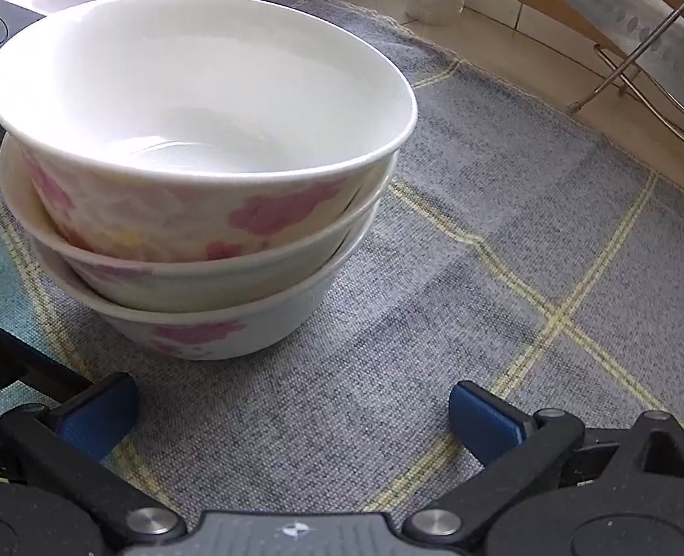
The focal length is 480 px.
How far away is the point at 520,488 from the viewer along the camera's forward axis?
0.066 meters

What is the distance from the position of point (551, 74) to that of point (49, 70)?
0.349m

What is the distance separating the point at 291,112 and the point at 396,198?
7.9 centimetres

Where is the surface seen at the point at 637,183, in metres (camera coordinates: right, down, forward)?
(0.184, -0.057, 0.253)

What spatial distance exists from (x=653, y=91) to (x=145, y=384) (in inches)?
14.45

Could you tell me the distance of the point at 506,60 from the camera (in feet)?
1.088

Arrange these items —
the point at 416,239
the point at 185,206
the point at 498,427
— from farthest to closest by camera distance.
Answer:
the point at 416,239 > the point at 498,427 > the point at 185,206

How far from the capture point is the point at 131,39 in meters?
0.133

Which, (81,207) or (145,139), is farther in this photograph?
(145,139)

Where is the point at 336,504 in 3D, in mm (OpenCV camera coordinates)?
(-1, 67, 133)

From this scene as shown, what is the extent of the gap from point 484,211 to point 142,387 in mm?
165

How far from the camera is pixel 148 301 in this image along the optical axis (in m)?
0.104

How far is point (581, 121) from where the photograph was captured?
285 millimetres

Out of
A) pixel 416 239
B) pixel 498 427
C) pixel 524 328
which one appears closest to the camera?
pixel 498 427

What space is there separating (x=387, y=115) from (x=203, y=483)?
0.388ft

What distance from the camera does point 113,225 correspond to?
0.084m

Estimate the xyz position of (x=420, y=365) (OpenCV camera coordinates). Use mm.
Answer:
(27, 30, 165)

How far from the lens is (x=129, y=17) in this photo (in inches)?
5.13

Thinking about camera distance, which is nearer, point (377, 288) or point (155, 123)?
point (155, 123)

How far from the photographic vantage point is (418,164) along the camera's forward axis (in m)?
0.235

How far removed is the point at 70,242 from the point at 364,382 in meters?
0.103

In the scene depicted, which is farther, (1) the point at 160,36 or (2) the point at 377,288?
(2) the point at 377,288

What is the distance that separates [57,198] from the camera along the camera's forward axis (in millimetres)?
86
